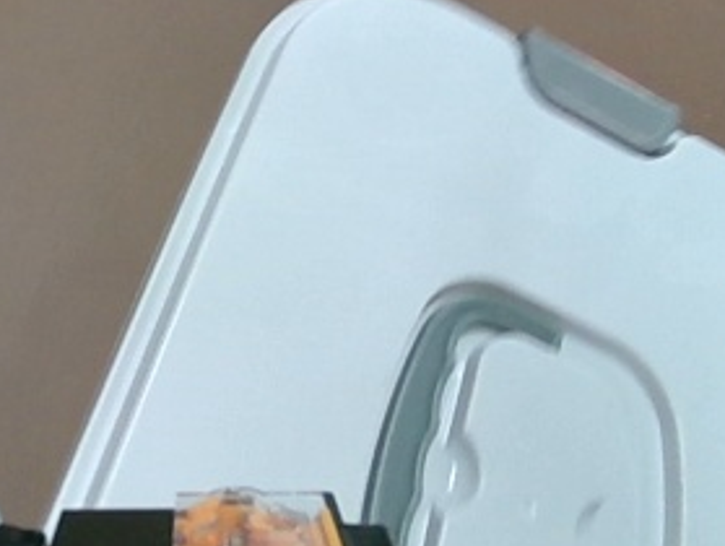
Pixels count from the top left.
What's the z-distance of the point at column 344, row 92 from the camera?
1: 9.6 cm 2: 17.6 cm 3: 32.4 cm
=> 3
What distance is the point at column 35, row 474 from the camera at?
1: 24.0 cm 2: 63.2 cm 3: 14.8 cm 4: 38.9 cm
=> 4
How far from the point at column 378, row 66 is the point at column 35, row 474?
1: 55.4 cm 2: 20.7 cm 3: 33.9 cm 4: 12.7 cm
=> 2
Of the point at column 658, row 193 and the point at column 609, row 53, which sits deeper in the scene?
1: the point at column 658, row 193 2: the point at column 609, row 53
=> 2
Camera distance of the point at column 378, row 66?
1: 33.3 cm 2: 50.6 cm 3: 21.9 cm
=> 1
